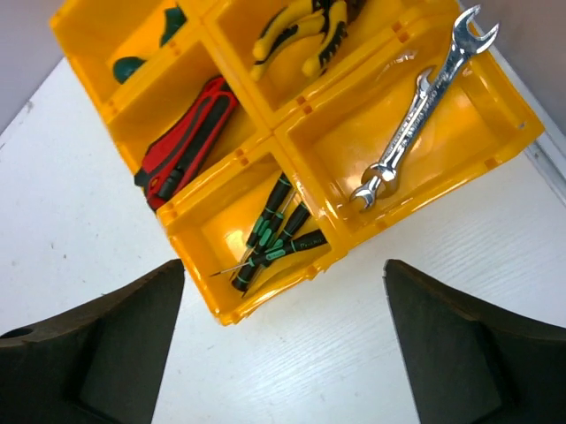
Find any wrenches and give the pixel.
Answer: (x=416, y=110)
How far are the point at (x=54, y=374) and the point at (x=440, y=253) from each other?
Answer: ~33.0 cm
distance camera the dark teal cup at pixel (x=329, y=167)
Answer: no dark teal cup in this image
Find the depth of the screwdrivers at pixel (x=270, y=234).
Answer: ~37.1 cm
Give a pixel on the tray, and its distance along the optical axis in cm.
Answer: (x=460, y=132), 31.5 cm
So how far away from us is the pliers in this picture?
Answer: ~29.2 cm
